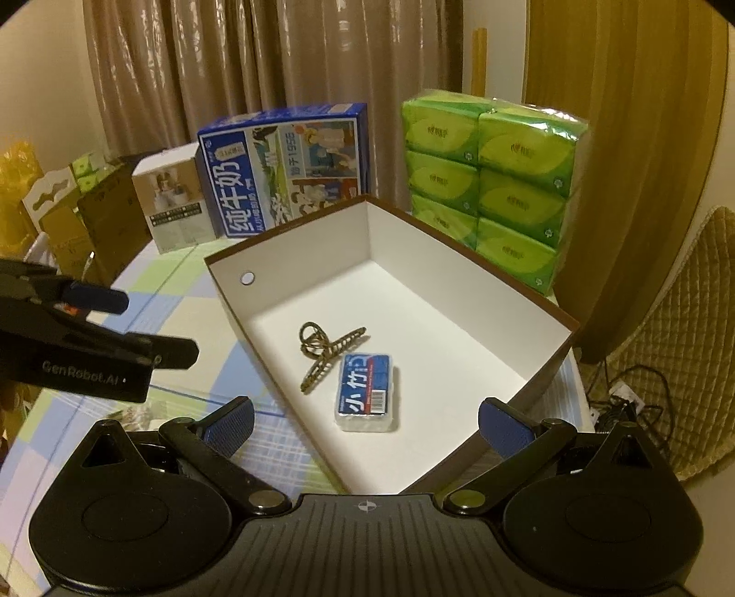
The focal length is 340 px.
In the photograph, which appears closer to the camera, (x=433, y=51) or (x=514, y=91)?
(x=514, y=91)

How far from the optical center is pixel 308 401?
0.373 meters

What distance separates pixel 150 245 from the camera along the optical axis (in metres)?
0.648

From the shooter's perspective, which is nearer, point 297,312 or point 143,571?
point 143,571

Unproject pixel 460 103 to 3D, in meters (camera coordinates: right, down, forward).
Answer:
(0.131, -0.297, 0.396)

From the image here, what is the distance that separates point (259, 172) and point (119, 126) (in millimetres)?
1669

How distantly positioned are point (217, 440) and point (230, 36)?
1.618 m

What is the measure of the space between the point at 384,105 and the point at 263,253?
114.4cm

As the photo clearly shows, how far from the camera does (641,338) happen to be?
658mm

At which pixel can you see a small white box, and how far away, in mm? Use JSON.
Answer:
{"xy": [172, 202], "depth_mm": 552}

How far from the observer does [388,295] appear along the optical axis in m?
0.492

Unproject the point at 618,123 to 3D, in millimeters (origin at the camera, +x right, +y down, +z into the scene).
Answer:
(479, -368, 438)

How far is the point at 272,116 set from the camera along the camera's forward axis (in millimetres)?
468

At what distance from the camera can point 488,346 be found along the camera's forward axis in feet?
1.335

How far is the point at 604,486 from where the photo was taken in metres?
0.051

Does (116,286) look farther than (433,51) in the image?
No

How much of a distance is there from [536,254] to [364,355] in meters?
0.284

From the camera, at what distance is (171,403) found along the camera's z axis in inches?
14.80

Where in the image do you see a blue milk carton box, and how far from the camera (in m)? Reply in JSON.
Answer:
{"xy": [285, 170], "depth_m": 0.520}
